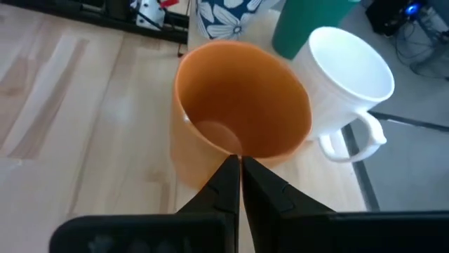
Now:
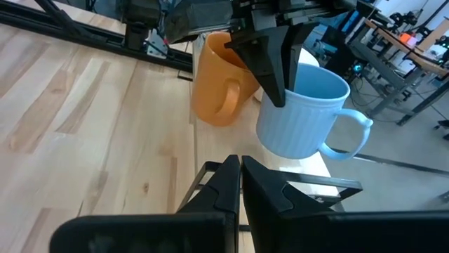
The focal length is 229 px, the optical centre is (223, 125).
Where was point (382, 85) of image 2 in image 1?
[439, 31]
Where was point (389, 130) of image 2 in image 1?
[436, 87]
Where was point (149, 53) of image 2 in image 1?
[138, 22]
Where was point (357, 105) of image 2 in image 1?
[402, 57]
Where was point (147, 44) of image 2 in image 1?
[136, 9]
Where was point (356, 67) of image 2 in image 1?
[409, 9]
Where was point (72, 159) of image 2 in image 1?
[30, 197]
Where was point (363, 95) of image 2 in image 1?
[412, 45]
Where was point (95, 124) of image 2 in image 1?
[64, 140]
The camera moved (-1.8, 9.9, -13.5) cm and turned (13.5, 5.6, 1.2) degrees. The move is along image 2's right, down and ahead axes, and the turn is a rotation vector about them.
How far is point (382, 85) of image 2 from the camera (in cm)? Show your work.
In image 1: (439, 31)
Lens distortion: small
With the camera's turn undone = (439, 31) rotated by (-13.5, -5.6, -1.2) degrees = (388, 91)
Parallax in x = 388 - 382 = 6 px, too small to triangulate
Depth by eye ≈ 330.2 cm
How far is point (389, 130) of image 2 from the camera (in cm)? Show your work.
In image 1: (436, 87)
Lens distortion: small
With the camera's turn undone = (436, 87) rotated by (-13.5, -5.6, -1.2) degrees = (395, 138)
Parallax in y = 138 - 130 = 8 px, too small to triangulate
Depth by eye ≈ 293.1 cm
